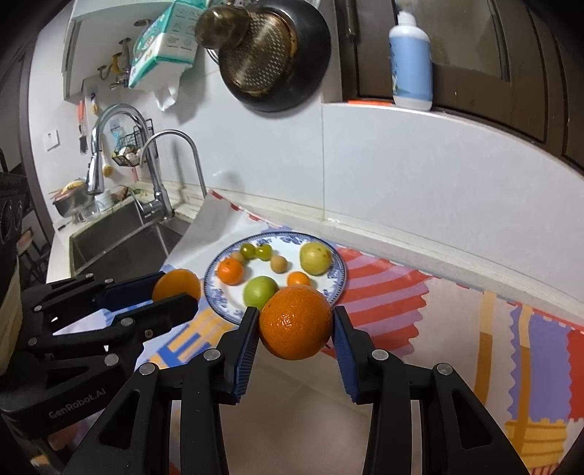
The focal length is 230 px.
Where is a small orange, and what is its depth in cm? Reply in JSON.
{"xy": [296, 317], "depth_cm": 9.5}
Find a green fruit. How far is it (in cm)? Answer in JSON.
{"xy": [260, 289], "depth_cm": 26.7}
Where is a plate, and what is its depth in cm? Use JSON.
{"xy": [226, 299], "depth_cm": 30.4}
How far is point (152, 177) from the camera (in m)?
0.528
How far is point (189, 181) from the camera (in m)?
0.614
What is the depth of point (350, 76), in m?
0.287
